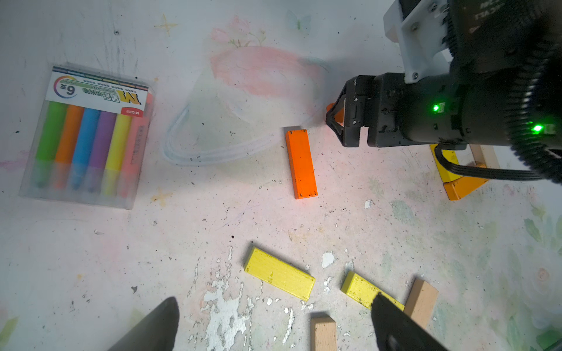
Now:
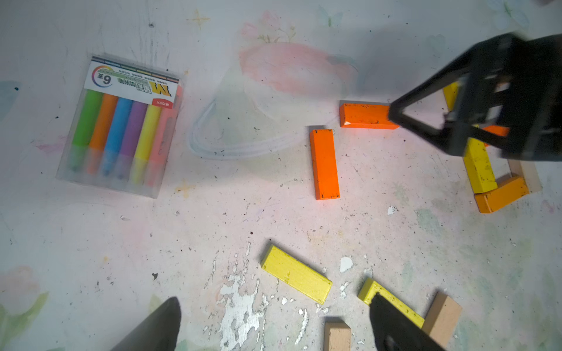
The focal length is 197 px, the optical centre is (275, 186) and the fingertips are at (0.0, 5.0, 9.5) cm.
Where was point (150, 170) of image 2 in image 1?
[122, 181]
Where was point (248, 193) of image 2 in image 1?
[227, 197]
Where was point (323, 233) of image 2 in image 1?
[304, 231]
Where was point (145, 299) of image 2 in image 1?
[125, 314]
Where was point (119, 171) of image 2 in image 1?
[90, 184]
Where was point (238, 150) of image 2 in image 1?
[215, 155]
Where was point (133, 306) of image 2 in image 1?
[113, 322]
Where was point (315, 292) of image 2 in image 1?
[298, 290]
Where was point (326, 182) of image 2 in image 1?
[304, 181]
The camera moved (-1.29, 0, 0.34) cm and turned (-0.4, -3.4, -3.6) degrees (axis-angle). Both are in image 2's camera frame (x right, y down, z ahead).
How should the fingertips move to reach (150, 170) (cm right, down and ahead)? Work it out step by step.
Same point in image 1: (122, 181)
Lens distortion: small
Without the rotation = (122, 181) rotated by (0.4, 3.4, 3.6) degrees = (141, 171)
Parallax in x = 141 - 150 = -9 px, too small to triangulate
Depth ~ 23.2 cm
Right of the camera ~ -14.7 cm
Down from the camera ~ -1.7 cm
From the fingertips = (right, down, depth) - fingertips = (-14.7, -1.7, 23.2) - (0.0, 5.0, 9.5) = (-14.7, -6.7, 13.7) cm
If I closed now, would that point be between the fingertips? no
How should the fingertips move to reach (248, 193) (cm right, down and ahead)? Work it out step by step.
Same point in image 1: (227, 197)
Lens distortion: small
Without the rotation = (227, 197) rotated by (0.4, 3.4, 3.6) degrees = (239, 193)
Parallax in x = 239 - 248 = -9 px, too small to triangulate
Depth ~ 25.7 cm
Right of the camera = (x - centre x) * depth / focal length = (248 - 275) * 25.7 / 197 = -3.5 cm
Down from the camera = (y - centre y) * depth / focal length = (193 - 186) * 25.7 / 197 = 0.9 cm
From the fingertips = (right, down, depth) - fingertips = (-3.5, 0.9, 25.7) - (0.0, 5.0, 9.5) = (-3.5, -4.1, 16.2) cm
If I closed now, would that point be between the fingertips? no
